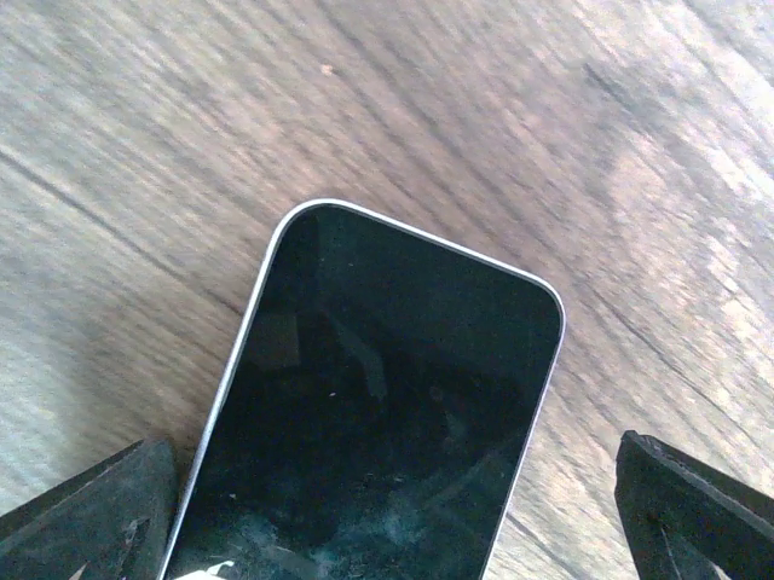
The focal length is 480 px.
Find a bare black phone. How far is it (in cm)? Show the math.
Position in the image: (382, 389)
Opposite edges: (223, 379), (514, 479)
Size in pixels = sqrt((514 - 223)**2 + (479 - 379)**2) = 308 px
Actual size ~ 7.3 cm
Distance from the camera = focal length * actual size / size in pixels = 480 * 7.3 / 308 = 11.4 cm
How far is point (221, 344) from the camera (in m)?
0.10
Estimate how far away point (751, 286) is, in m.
0.14
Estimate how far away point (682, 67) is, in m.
0.12
